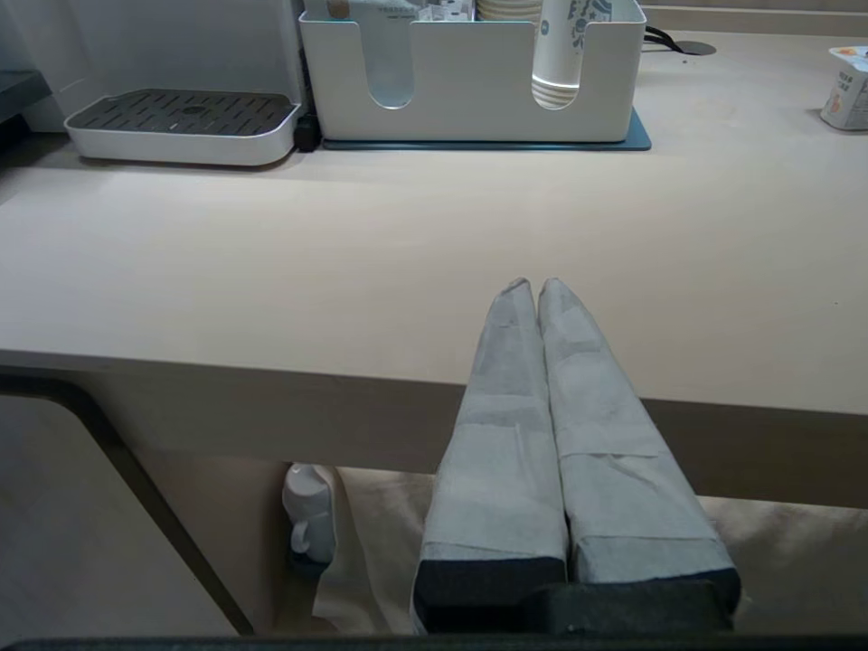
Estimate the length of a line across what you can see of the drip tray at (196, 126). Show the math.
True size ≈ 19.6 cm
Opposite edges: (66, 121), (292, 131)
Size in pixels = sqrt((292 - 66)^2 + (131 - 121)^2) = 226 px
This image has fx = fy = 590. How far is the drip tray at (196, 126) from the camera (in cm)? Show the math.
Distance = focal length * true size / size in pixels = 590 * 19.6 / 226 = 51.2 cm
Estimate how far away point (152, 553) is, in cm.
49.6
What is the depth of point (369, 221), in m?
0.440
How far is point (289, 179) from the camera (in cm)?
48.9
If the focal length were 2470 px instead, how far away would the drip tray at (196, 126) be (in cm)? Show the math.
Distance = focal length * true size / size in pixels = 2470 * 19.6 / 226 = 214.2 cm
